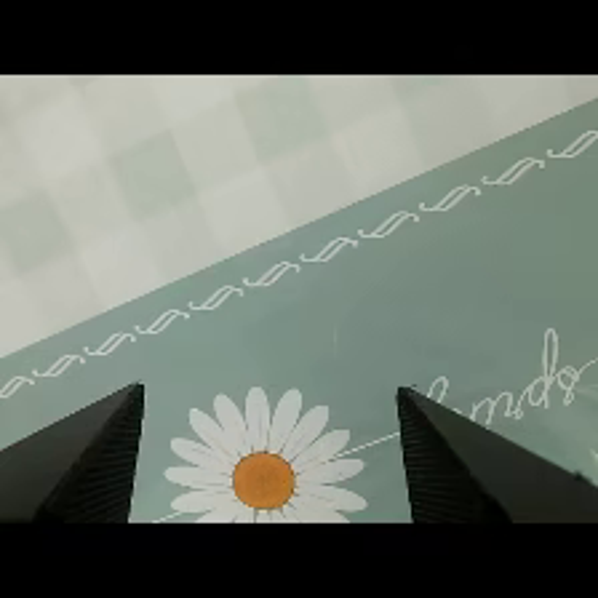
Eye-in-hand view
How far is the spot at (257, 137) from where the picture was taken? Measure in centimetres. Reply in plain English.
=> Approximately 33.5 cm.
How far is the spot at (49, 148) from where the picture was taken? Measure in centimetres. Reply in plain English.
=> Approximately 34.4 cm.
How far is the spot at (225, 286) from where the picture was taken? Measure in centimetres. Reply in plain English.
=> Approximately 35.3 cm.
